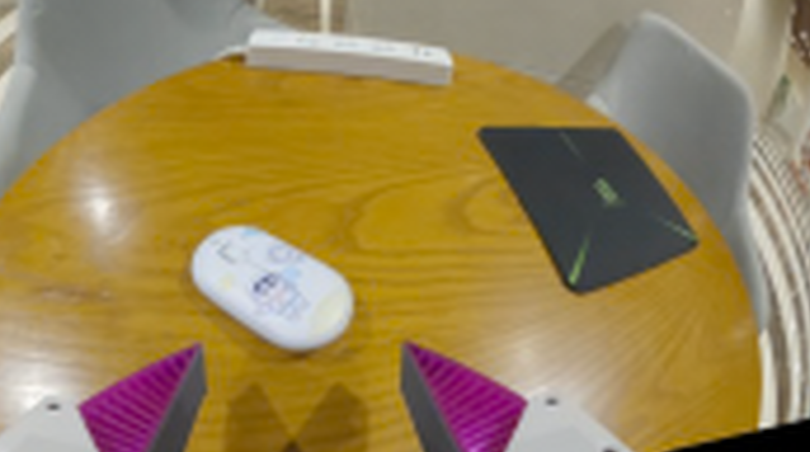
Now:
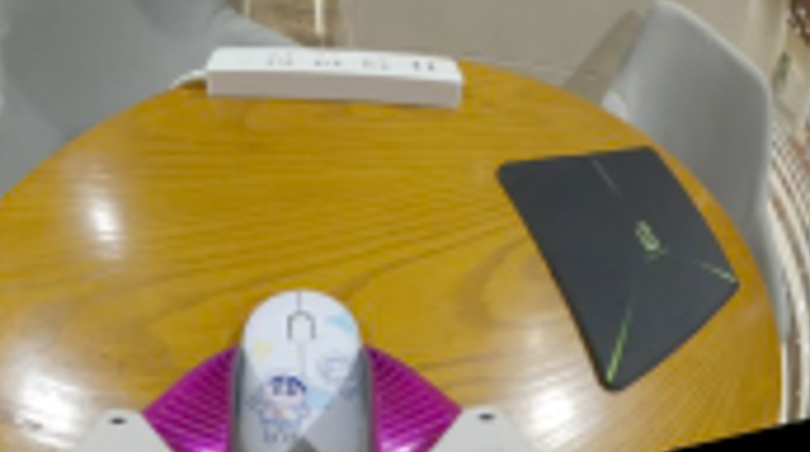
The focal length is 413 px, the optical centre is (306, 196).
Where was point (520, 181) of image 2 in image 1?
[496, 140]
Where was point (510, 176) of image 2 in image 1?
[489, 136]
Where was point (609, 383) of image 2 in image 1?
[573, 286]
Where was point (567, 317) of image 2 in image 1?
[533, 235]
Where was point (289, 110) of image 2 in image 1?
[313, 80]
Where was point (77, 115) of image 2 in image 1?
[103, 94]
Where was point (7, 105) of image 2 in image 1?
[40, 78]
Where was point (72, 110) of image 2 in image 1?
[99, 89]
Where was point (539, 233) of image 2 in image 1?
[510, 176]
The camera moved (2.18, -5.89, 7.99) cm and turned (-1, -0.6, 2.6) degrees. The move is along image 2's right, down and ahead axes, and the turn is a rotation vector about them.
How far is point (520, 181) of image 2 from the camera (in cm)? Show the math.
Match in image 1: (496, 140)
Lens distortion: too large to triangulate
Depth by eye ≈ 29.7 cm
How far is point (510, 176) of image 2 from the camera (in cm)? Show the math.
Match in image 1: (489, 136)
Lens distortion: too large to triangulate
Depth by eye ≈ 30.1 cm
